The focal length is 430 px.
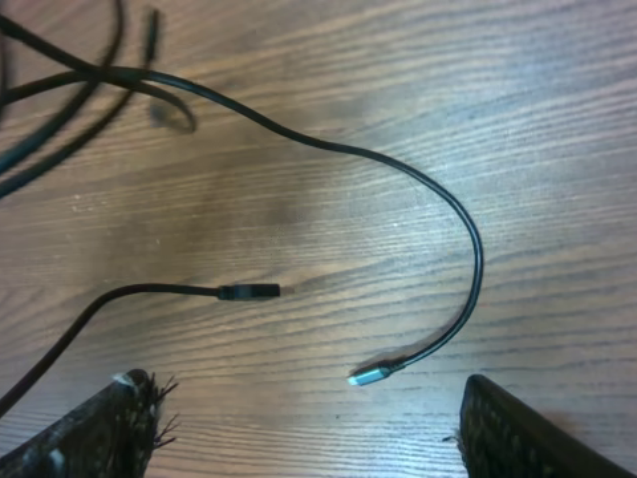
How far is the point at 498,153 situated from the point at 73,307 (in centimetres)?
37.6

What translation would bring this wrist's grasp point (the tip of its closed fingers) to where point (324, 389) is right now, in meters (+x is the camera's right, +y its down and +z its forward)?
(0.005, 0.072, 0.210)

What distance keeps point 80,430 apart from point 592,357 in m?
0.265

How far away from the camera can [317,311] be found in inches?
11.96

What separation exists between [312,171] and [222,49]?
0.118 metres

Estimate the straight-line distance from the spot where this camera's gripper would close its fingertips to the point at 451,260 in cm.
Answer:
19.4

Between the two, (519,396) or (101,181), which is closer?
(519,396)

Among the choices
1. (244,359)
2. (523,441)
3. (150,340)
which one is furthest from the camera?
(150,340)

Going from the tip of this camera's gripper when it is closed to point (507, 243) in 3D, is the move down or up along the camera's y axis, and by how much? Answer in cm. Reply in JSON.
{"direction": "up", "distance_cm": 3.2}

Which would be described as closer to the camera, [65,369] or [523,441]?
[523,441]

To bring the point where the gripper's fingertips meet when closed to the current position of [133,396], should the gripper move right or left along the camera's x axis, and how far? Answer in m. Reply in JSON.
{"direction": "left", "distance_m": 0.033}

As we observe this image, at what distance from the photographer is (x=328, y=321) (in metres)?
0.301

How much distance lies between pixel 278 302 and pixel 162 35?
0.229m

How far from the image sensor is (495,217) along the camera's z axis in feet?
0.847

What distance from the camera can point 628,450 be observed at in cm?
24.0

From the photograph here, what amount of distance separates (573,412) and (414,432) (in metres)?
0.095

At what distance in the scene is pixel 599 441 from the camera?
245 mm

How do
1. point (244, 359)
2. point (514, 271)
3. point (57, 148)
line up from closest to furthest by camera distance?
point (514, 271), point (244, 359), point (57, 148)

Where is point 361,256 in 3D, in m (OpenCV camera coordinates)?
(0.029, 0.012, 0.290)

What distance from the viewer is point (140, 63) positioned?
347 millimetres

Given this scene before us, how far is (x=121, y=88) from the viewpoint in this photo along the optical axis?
0.356 m

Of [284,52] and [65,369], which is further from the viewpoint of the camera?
[65,369]

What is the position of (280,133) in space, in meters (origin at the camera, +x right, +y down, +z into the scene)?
(-0.027, -0.075, 0.306)

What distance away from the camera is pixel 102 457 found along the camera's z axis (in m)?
0.068

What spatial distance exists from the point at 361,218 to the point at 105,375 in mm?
274

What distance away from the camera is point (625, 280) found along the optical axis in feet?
0.773

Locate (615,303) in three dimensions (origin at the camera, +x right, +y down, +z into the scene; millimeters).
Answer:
(165, 36, 238)
